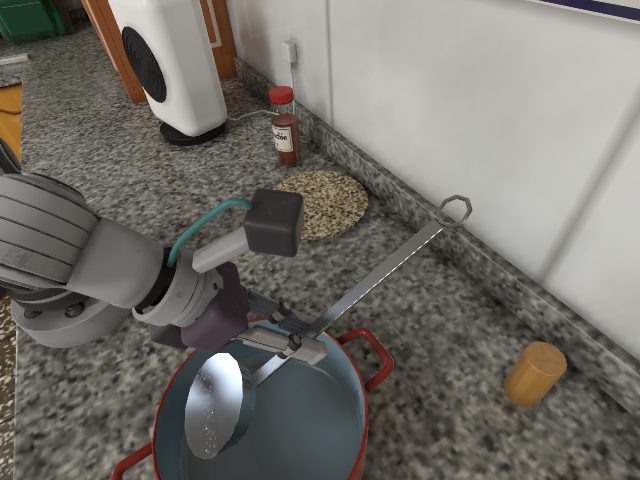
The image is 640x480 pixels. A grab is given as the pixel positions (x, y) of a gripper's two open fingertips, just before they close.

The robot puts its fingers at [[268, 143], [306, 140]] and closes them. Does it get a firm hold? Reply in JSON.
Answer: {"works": false, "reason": "slips"}

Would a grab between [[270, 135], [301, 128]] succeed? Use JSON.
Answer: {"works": true}

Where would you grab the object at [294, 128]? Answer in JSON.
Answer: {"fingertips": [[268, 134], [303, 129]]}

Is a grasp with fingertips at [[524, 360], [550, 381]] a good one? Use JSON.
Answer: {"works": false, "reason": "too_narrow"}

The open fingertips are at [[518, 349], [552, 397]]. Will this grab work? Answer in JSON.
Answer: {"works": true}

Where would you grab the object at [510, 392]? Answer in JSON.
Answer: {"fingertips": [[509, 352], [564, 391]]}

